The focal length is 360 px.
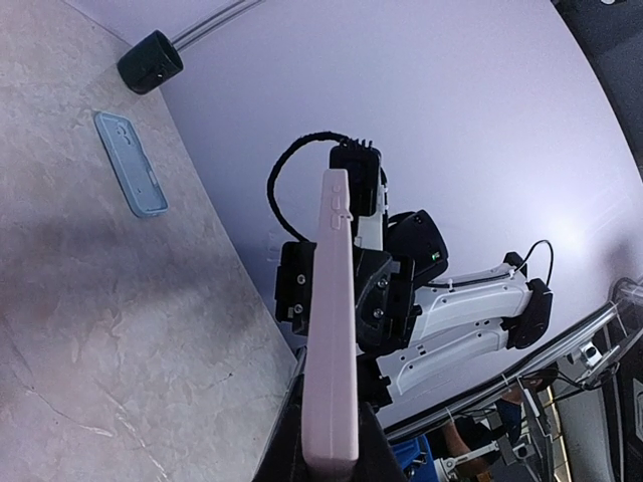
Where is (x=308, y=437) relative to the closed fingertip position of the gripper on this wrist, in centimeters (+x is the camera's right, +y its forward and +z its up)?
(-0.4, -3.1, 1.2)

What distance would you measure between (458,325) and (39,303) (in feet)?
1.429

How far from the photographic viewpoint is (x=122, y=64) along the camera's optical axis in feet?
1.549

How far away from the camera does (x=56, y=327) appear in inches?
7.90

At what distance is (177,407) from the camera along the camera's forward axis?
11.15 inches

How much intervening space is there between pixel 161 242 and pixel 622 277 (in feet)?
3.154

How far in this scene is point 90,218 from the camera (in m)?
0.293

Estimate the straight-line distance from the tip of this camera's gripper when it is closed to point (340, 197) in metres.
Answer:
0.082

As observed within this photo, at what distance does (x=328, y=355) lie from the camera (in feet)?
0.262

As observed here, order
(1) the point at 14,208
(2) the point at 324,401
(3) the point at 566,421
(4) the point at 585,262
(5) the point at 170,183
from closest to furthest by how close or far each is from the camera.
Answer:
(2) the point at 324,401, (1) the point at 14,208, (5) the point at 170,183, (4) the point at 585,262, (3) the point at 566,421

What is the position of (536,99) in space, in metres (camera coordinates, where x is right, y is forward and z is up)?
(0.466, 0.636, 0.309)

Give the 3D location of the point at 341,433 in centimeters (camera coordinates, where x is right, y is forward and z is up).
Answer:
(0.4, 6.4, -3.8)

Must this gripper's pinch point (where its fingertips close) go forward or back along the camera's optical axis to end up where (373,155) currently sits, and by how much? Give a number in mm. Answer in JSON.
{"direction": "forward", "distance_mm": 144}

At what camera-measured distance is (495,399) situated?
26.65 inches

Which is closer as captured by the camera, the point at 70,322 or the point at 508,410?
the point at 70,322

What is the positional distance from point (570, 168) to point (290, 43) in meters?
0.668

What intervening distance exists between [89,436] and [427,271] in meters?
0.331

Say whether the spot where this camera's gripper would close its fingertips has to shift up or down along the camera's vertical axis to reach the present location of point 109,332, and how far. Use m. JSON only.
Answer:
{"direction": "down", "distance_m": 0.025}

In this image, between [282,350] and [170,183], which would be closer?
[170,183]

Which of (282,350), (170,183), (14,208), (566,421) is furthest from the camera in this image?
(566,421)

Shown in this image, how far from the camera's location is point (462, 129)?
0.660 m

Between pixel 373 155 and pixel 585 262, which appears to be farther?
pixel 585 262

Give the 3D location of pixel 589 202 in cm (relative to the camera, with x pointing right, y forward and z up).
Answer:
(60.2, 64.2, 8.9)

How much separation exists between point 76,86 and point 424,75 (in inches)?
24.59

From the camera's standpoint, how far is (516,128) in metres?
0.648

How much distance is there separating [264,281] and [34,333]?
1.798 feet

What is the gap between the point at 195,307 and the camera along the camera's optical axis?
41.0 cm
